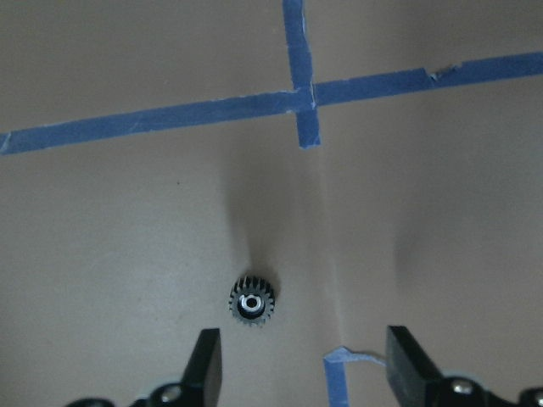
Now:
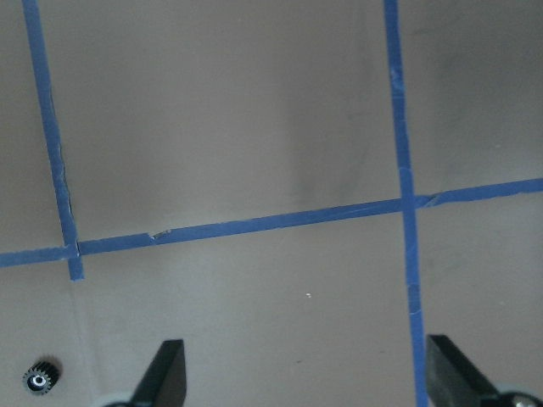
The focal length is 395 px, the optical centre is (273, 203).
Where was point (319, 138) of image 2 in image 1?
out of view
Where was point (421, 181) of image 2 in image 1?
out of view
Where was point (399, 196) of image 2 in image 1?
out of view
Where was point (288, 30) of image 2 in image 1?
out of view
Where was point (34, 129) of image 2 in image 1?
out of view
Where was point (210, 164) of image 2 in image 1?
out of view
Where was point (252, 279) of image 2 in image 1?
out of view
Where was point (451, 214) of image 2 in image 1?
out of view
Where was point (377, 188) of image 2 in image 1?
out of view
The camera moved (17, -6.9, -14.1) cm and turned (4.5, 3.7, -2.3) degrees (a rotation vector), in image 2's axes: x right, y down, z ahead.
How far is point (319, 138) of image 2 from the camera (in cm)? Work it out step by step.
In image 1: out of view, so can't triangulate
Estimated depth ≈ 32.4 cm
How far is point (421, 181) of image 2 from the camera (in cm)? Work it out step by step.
In image 1: out of view, so can't triangulate
Estimated depth ≈ 33.3 cm
